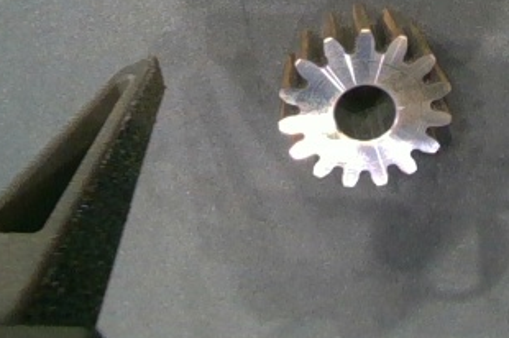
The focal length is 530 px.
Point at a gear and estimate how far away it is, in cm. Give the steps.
Pixel: (363, 110)
Opposite edges: (365, 9), (365, 171)
Apparent span = 171 − 9 = 162 px
True span ≈ 4.4 cm
Distance from the camera = focal length × true span / apparent span = 530 × 4.4 / 162 = 14.4 cm
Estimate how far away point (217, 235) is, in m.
0.178
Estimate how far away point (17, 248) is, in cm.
7.3
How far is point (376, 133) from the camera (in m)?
0.144
